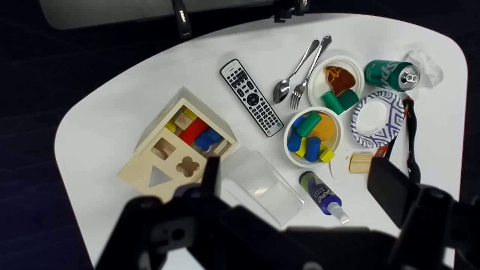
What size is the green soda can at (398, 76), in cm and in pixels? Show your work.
Physical size ≈ 12.3 cm
Endpoints: (364, 73), (419, 78)
Size in pixels = √((419 - 364)² + (78 - 73)²) = 55 px
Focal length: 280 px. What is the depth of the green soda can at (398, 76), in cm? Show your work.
Depth = focal length × physical size / size in pixels = 280 × 12.3 / 55 = 62.6 cm
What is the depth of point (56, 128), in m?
1.308
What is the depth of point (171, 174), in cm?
55.2
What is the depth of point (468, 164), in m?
1.860
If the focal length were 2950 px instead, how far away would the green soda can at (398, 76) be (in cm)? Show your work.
Depth = focal length × physical size / size in pixels = 2950 × 12.3 / 55 = 659.7 cm
